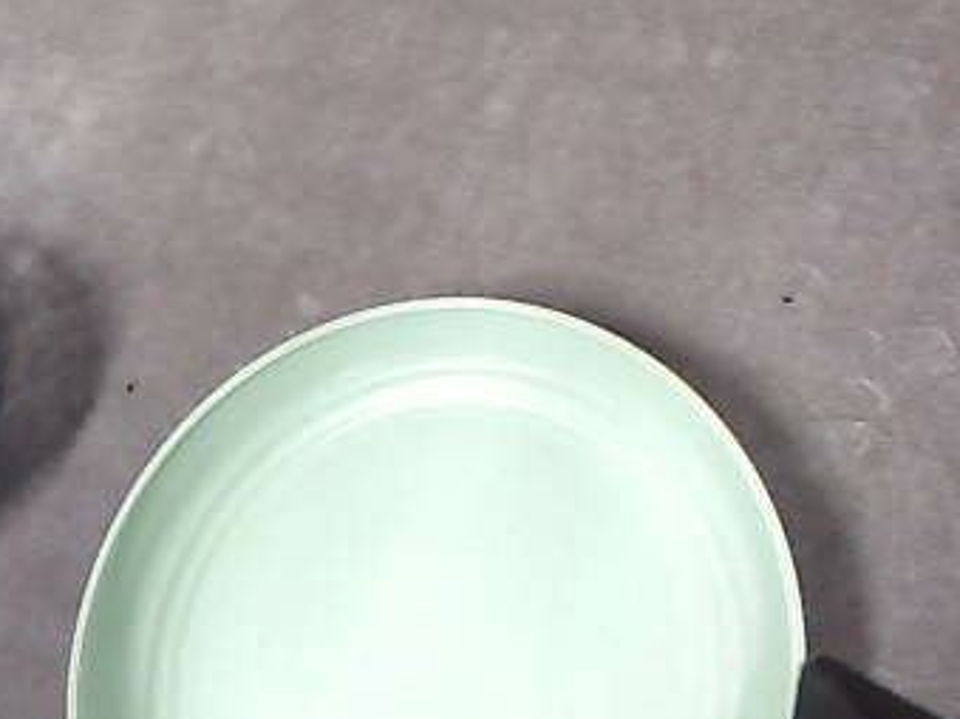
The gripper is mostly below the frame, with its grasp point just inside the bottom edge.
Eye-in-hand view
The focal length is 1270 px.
How far forward is the green plate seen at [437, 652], measured from the fingertips along where the gripper points in millimetres?
=> 193 mm along the approach axis.
Compared with the jaws, is the green plate on the left or the right?
=> The answer is right.
